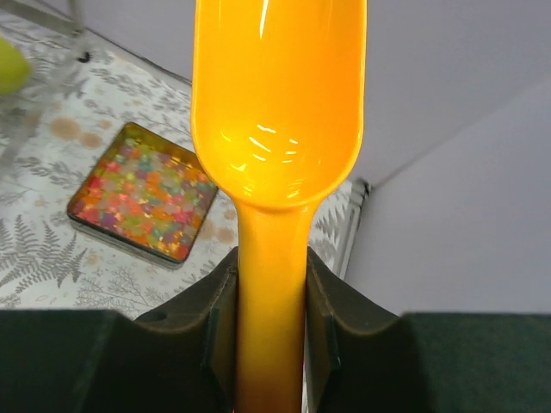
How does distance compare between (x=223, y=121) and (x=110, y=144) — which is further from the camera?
(x=110, y=144)

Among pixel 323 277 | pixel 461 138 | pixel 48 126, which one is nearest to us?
pixel 323 277

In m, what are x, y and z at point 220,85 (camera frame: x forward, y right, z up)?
(0.118, -0.019, 0.044)

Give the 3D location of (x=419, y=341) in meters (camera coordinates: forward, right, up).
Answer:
(0.035, 0.015, -0.014)

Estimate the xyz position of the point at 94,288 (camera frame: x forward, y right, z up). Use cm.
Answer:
(45.8, -24.8, -10.7)

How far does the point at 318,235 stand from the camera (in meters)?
0.636

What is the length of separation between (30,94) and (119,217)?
0.245m

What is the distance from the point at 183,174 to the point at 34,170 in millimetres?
210

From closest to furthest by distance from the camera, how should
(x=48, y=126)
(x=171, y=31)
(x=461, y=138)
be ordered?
(x=48, y=126)
(x=461, y=138)
(x=171, y=31)

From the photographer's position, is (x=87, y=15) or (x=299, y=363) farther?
(x=87, y=15)

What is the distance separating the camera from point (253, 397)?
106mm

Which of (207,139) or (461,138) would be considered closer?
(207,139)

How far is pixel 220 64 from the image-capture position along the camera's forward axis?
11.8 cm

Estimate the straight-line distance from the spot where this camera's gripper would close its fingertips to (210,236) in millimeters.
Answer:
417

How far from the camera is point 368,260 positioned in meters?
0.624

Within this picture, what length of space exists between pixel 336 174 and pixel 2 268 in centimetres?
49.2

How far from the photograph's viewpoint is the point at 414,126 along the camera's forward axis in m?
0.585

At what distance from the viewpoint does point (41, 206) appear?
46.9 cm

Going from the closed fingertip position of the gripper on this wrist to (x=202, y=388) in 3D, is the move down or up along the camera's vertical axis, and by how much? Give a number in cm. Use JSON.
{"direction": "down", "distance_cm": 1.7}

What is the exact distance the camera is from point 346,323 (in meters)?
0.067

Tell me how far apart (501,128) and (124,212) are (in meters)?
0.560

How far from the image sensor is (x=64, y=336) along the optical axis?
0.108 ft

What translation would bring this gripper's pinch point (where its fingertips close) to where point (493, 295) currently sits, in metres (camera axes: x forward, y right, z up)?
(0.220, 0.242, -0.075)

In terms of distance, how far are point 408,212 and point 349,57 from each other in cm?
51.6

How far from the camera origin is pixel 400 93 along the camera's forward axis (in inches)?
21.55

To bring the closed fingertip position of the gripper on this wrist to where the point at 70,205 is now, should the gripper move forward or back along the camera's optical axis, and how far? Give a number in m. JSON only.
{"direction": "forward", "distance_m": 0.288}

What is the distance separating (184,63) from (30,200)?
361mm
